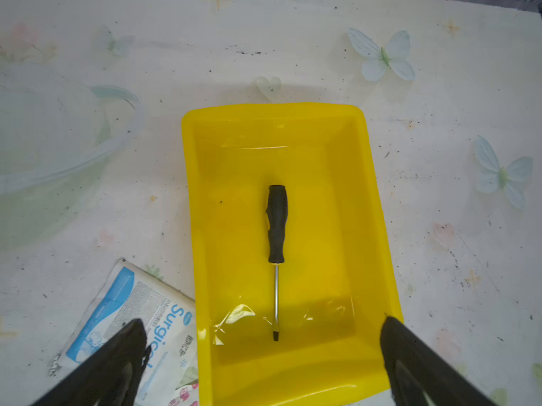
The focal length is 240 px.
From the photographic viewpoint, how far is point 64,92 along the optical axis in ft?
0.87

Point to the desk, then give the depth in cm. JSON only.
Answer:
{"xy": [468, 250], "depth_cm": 33.0}

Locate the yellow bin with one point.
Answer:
(275, 109)

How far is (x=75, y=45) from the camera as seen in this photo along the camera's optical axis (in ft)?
0.91

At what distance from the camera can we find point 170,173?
0.27m

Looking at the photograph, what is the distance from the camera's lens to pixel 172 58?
296 mm

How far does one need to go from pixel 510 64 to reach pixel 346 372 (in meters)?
0.53

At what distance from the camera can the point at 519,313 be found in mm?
329

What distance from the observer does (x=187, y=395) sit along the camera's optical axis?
23.9cm

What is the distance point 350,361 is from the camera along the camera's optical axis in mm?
226

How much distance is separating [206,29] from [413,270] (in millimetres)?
398

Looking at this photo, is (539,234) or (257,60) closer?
(257,60)

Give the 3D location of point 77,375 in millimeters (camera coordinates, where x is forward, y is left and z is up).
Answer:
(67, 54, -45)

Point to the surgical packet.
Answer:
[138, 315]

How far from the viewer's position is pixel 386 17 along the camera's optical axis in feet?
1.23

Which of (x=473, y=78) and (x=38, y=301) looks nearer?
(x=38, y=301)

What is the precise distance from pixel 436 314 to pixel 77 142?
0.47 metres

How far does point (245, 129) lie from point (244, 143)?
0.03m

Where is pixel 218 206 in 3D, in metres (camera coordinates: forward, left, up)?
(0.272, 0.060, -0.004)

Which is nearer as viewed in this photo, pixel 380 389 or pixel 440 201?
pixel 380 389
